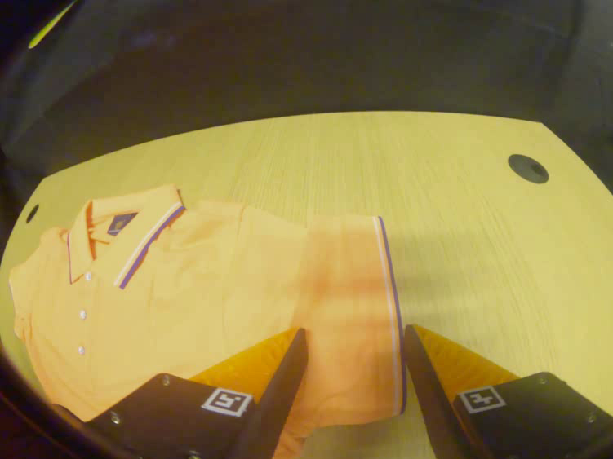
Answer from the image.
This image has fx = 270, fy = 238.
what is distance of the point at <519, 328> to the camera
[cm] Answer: I'd estimate 11.5 cm.
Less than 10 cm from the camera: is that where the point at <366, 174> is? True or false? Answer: false
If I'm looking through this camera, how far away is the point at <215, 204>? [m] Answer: Its depth is about 0.235 m.
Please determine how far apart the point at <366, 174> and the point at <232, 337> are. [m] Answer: Roughly 0.190 m.
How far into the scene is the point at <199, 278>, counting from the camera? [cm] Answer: 18.3 cm.
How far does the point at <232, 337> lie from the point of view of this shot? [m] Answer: Around 0.151 m.
